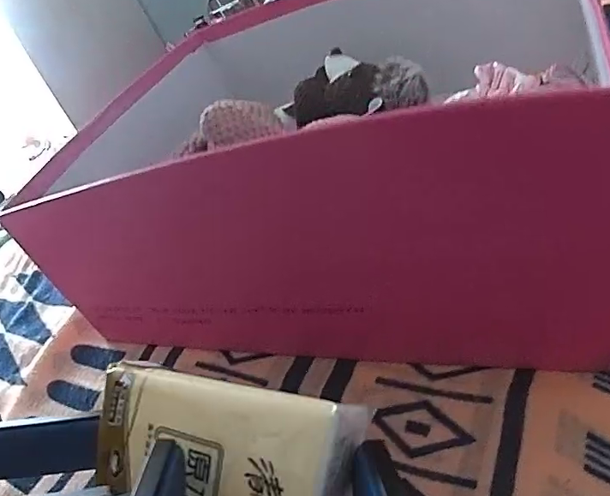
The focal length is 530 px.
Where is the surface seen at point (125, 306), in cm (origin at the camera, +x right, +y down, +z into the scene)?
(-9.4, 2.9, 26.4)

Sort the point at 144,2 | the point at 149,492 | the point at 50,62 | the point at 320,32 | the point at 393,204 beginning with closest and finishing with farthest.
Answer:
the point at 149,492 < the point at 393,204 < the point at 320,32 < the point at 50,62 < the point at 144,2

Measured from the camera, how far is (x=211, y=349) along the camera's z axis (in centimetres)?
26.0

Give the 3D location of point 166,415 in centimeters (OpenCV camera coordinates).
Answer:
(-3.5, 4.2, 12.5)

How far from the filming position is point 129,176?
185 millimetres

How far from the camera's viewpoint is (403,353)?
0.657 ft

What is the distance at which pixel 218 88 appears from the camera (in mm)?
421

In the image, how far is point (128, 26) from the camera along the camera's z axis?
2.654 meters

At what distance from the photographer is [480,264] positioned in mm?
153

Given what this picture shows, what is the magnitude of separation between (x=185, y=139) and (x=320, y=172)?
0.261 m

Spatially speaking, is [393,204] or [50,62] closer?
[393,204]

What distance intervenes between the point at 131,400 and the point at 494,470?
11.6 centimetres

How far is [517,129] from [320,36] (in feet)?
0.927

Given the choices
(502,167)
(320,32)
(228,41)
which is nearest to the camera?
(502,167)

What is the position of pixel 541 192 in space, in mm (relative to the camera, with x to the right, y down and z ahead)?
(61, -16, 127)

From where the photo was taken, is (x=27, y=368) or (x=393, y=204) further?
(x=27, y=368)

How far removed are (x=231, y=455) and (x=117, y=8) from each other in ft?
9.936

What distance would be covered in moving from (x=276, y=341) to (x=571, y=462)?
0.135 m

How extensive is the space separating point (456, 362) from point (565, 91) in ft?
0.384

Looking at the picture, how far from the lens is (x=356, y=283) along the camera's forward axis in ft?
0.597

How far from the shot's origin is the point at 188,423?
12.1 cm

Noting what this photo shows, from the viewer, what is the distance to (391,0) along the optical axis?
12.95 inches

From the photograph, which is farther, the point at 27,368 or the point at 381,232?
the point at 27,368
